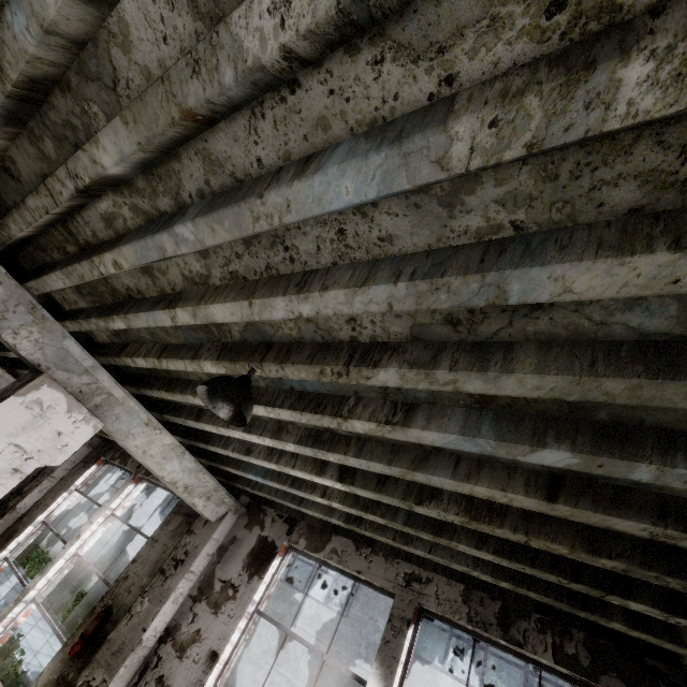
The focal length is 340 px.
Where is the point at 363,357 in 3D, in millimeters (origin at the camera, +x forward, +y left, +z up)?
(2043, -118, -86)

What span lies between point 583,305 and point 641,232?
360 mm

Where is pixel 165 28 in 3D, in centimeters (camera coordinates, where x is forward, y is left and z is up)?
(141, 73, 130)

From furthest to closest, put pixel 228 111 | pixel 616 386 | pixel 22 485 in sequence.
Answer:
1. pixel 22 485
2. pixel 228 111
3. pixel 616 386

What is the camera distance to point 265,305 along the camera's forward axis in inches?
80.4

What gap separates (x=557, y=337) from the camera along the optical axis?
151 cm

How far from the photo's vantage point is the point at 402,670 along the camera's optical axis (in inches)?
133

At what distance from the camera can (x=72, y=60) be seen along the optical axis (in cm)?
172

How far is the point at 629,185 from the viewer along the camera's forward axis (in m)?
1.07

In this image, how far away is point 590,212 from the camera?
1.16m

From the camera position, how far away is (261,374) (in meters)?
2.63

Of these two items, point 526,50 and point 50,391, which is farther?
point 50,391

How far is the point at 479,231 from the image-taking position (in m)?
1.37

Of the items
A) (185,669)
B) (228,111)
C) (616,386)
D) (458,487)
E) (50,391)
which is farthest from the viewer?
(185,669)

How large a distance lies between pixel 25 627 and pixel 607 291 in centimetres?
1728

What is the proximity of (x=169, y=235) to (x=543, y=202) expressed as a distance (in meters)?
1.92

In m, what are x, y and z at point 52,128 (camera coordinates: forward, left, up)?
(2.13, 1.81, 1.34)

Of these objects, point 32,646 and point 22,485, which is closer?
point 22,485

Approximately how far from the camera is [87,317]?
3.60 m

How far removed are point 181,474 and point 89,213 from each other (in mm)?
3551

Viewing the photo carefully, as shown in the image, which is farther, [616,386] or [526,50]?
[616,386]

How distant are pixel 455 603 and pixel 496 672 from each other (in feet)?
87.5

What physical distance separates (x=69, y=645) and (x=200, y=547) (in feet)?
7.17
